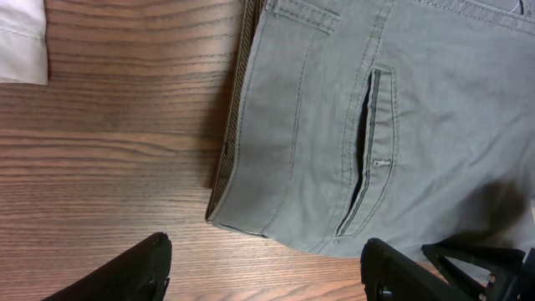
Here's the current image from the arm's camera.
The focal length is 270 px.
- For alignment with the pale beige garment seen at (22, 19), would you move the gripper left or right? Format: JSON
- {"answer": "left"}
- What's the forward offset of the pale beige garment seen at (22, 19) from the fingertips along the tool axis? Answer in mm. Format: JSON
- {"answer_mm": 97}
